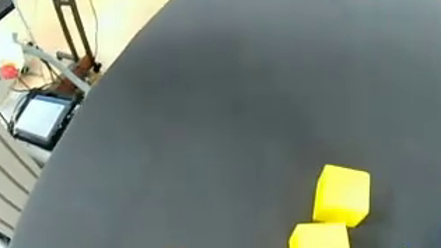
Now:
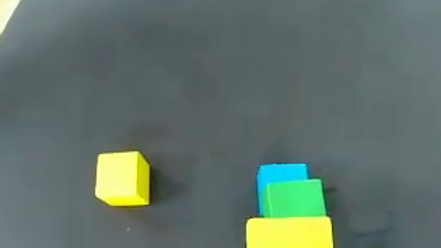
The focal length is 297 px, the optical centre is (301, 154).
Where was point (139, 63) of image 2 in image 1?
[339, 94]
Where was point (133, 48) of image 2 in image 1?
[331, 78]
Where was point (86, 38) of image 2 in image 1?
[275, 50]
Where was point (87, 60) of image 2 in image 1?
[280, 72]
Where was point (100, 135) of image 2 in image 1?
[301, 147]
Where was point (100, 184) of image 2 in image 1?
[329, 192]
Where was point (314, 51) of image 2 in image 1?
out of view
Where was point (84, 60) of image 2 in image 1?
[277, 71]
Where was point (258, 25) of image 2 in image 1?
[436, 94]
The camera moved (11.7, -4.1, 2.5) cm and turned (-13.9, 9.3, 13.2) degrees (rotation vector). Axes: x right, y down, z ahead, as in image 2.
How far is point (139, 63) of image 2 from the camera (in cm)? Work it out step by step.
In image 1: (339, 94)
Lens distortion: too large to triangulate
Estimated depth ≈ 22.8 cm
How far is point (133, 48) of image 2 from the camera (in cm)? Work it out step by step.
In image 1: (331, 78)
Lens distortion: too large to triangulate
Estimated depth ≈ 23.2 cm
